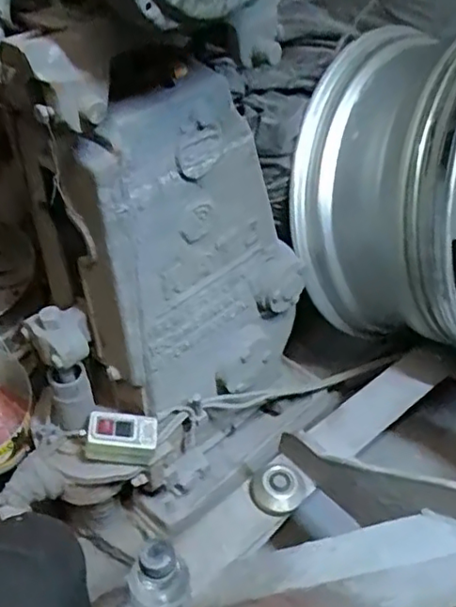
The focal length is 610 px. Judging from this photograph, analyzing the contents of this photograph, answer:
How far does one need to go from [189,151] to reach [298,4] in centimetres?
56.7

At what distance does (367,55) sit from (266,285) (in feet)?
1.054

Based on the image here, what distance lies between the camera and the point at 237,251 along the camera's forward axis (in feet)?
2.354

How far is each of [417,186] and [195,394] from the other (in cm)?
36.1

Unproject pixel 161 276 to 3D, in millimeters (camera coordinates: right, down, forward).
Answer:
(-71, -28, 649)

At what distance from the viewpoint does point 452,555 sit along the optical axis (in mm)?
551

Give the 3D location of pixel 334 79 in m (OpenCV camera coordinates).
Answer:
(0.134, -0.284, 0.796)

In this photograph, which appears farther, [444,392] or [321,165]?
[444,392]

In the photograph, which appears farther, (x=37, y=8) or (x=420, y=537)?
(x=420, y=537)

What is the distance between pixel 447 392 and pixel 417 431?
0.103 metres

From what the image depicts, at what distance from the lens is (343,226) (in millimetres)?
794

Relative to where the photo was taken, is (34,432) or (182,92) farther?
(34,432)

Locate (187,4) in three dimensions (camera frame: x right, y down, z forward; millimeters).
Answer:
(-27, -198, 412)

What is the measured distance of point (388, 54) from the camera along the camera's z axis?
2.675 ft

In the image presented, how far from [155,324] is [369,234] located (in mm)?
304

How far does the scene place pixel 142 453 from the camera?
0.719m

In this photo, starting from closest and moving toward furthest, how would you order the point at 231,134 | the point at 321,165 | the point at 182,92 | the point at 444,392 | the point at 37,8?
1. the point at 37,8
2. the point at 182,92
3. the point at 231,134
4. the point at 321,165
5. the point at 444,392

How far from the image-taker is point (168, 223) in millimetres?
613

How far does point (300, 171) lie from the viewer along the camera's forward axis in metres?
0.801

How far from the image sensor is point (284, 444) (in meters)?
0.747

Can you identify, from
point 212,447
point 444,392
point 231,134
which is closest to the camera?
point 231,134

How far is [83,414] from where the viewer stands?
0.708m

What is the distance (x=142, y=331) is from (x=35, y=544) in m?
0.236
